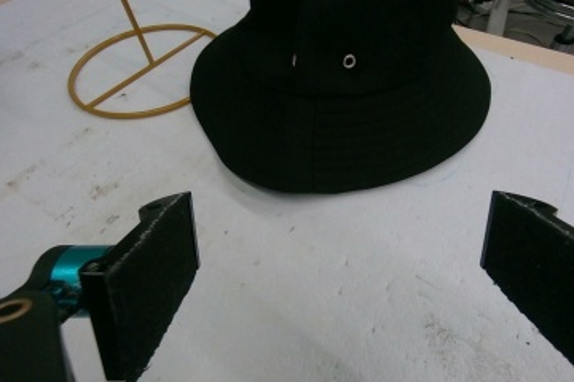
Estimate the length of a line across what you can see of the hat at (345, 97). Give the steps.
Actual size ≈ 25.8 cm
Opposite edges: (192, 97), (490, 97)
Size in the image = 490 - 192 = 298 px
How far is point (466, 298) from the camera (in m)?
0.197
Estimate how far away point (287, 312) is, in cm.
19.6
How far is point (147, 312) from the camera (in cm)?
7.1
